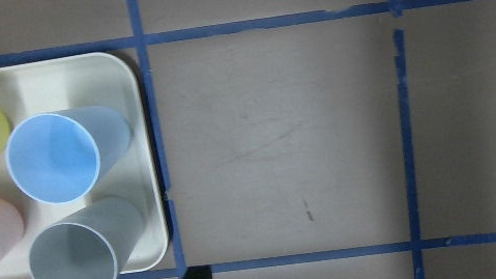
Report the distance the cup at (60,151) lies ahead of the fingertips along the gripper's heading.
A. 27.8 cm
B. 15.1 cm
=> A.
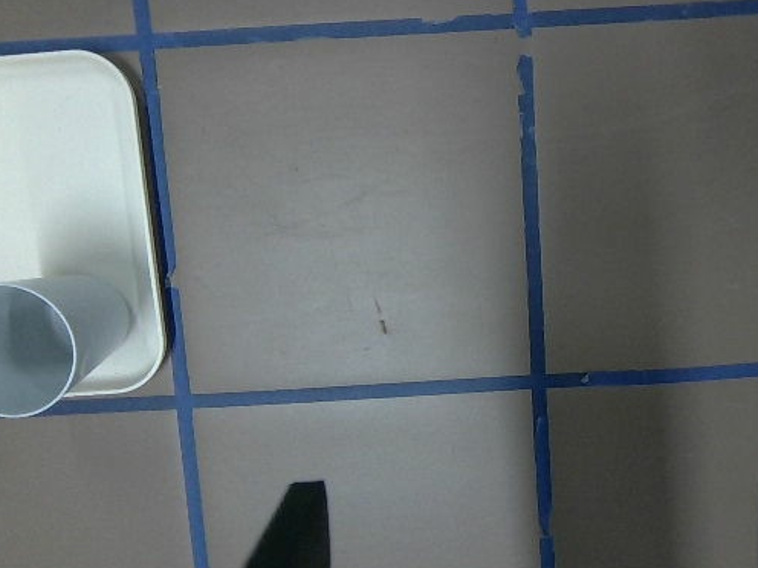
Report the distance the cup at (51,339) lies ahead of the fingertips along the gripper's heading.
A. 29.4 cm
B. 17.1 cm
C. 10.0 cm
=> A.
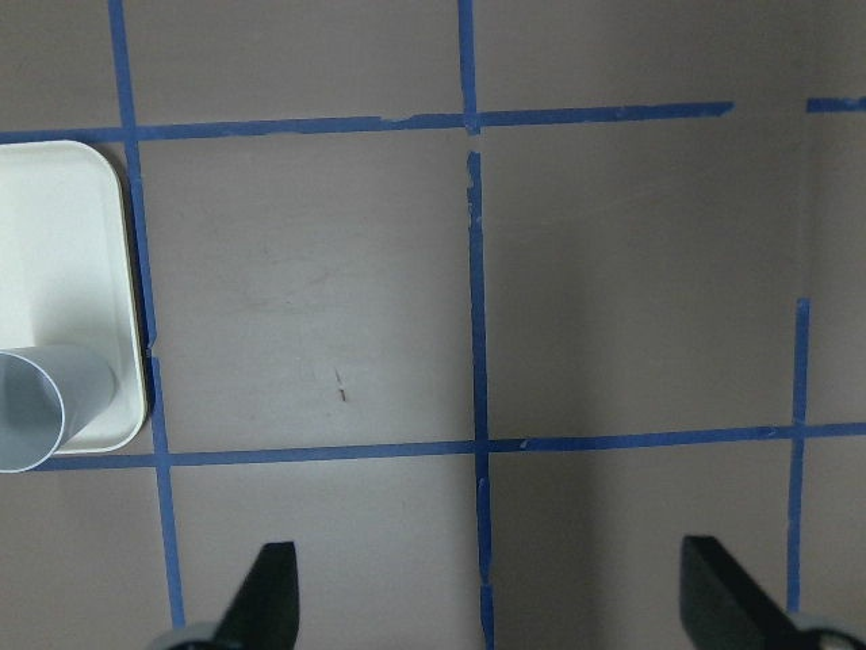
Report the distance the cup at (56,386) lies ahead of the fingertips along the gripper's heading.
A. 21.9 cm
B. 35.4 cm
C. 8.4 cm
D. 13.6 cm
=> A.
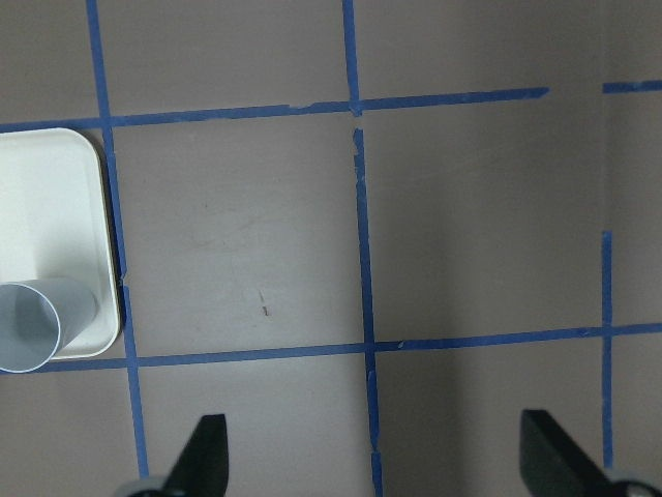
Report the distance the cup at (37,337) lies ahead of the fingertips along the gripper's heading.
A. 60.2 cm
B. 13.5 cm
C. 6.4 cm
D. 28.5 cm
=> D.
